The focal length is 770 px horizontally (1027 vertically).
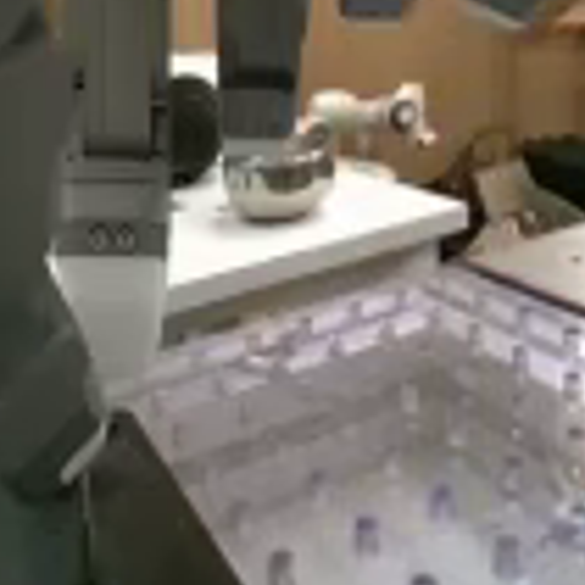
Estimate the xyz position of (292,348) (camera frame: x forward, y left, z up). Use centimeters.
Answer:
(31.2, 0.1, -1.7)

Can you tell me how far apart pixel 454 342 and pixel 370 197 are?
19.47 inches

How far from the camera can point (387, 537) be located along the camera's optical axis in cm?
20.4

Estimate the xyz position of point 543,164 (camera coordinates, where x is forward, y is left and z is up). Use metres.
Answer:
(2.584, -0.822, 0.321)

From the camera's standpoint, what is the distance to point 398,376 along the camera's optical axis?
286mm

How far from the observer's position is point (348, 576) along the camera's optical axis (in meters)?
0.192

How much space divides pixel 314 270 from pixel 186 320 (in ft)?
0.387

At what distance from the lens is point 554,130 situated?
320.1 centimetres

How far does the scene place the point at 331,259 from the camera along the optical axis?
2.238 feet

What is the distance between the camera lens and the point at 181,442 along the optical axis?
0.832 feet

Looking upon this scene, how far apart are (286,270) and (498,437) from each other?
426 mm

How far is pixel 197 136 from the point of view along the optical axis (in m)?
0.911

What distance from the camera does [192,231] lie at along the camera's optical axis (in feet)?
2.464

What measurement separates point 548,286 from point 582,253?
0.149 feet

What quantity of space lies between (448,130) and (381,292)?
292.2cm

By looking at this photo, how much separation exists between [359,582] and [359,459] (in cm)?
5.1

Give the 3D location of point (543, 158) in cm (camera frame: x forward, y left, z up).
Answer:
(258.0, -82.1, 33.4)

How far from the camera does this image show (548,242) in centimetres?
40.1
